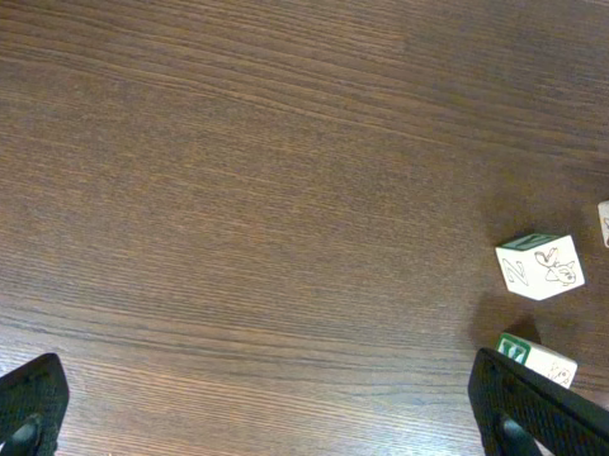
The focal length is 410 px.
Question: Please give distance of the spot at pixel (369, 186) from the spot at pixel (300, 69). Give it in millimetres. A rough figure will do. Leave out the unit.
Answer: 87

Question: does the spot at pixel (279, 174) sit further than 100mm away from the lens
Answer yes or no.
Answer: yes

Question: Estimate the camera's range to the spot at pixel (270, 328). Give it in millimetres. A rough figure will do. Leave out the unit.
Answer: 263

Question: Based on this photo, what's the distance between the spot at pixel (532, 394) and the spot at pixel (425, 114), in millimetres? A rough figure will do. Leave out the unit.
Answer: 221

Question: I wonder if the spot at pixel (425, 114) is further away from the camera than the spot at pixel (532, 394). Answer yes or no.
Answer: yes

Question: What depth would a depth sensor at the camera report for the spot at pixel (300, 69), in millimetres? A rough figure will do. Leave out the unit.
Answer: 260

